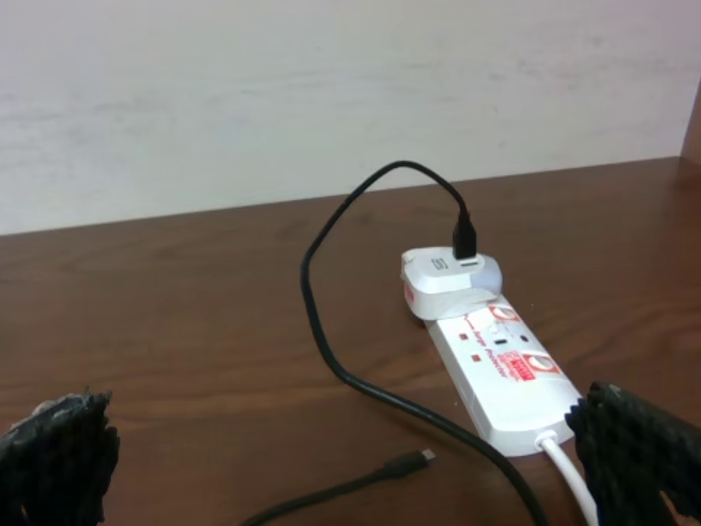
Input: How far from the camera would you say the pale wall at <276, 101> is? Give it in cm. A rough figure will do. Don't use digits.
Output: Fifty-six centimetres
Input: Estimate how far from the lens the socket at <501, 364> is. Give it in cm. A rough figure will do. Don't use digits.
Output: Thirty-one centimetres
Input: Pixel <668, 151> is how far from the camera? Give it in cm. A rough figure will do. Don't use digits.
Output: Sixty-eight centimetres
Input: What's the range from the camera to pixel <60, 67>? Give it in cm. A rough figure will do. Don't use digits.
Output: Fifty centimetres
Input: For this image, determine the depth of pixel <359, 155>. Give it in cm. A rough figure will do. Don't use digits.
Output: Sixty-one centimetres
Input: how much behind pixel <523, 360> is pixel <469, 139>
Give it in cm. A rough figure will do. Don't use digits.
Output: Thirty-one centimetres
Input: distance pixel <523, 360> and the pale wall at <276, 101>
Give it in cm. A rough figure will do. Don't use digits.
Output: Forty-one centimetres
